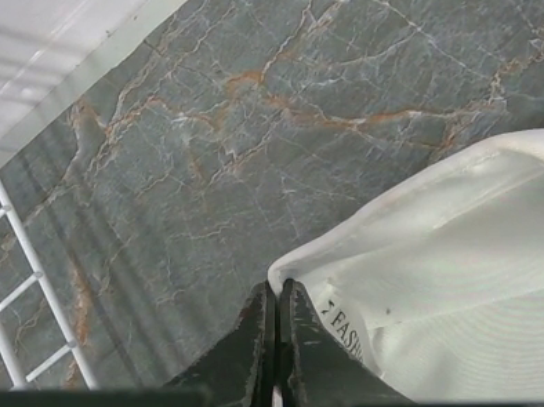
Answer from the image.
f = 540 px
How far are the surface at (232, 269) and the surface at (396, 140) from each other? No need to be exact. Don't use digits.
Seven centimetres

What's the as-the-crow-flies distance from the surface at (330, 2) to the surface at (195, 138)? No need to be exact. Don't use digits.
Seven centimetres

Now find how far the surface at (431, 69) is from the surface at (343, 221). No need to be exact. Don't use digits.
Five centimetres

